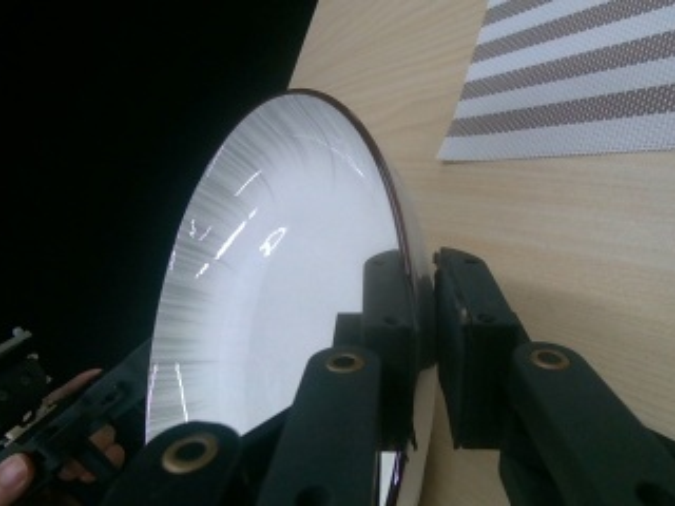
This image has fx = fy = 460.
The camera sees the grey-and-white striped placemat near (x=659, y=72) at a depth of 6 inches.
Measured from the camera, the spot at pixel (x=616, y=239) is 6 inches away.
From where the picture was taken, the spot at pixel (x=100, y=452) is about 11 inches away.
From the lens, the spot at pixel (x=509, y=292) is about 7 inches away.
